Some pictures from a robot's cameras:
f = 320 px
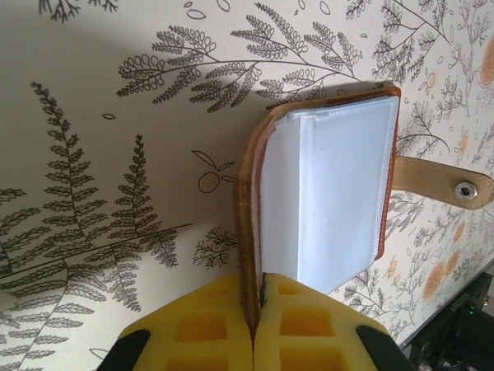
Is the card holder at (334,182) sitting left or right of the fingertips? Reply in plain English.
Hmm, right.
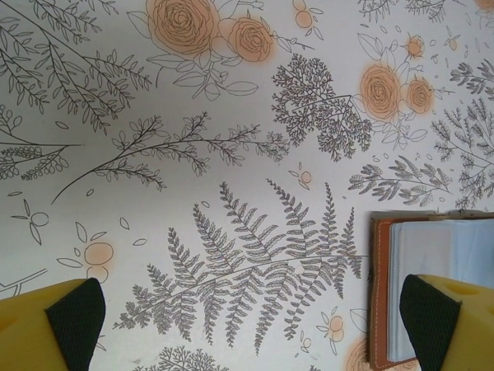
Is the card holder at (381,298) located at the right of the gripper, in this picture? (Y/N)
Y
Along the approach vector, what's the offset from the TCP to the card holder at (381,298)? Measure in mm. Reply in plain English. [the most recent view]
Approximately 90 millimeters.
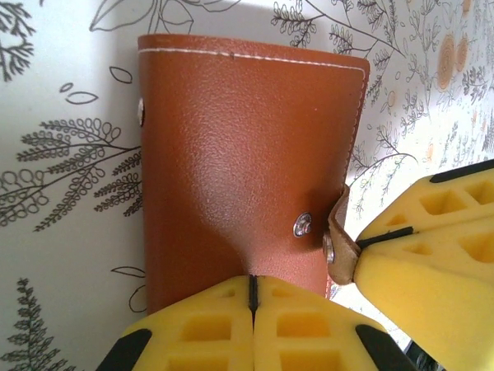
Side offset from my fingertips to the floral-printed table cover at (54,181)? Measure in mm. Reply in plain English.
About 42 millimeters to the left.
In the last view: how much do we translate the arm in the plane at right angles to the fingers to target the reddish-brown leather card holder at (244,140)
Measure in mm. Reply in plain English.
Shift it 2 millimeters to the left and 45 millimeters up.
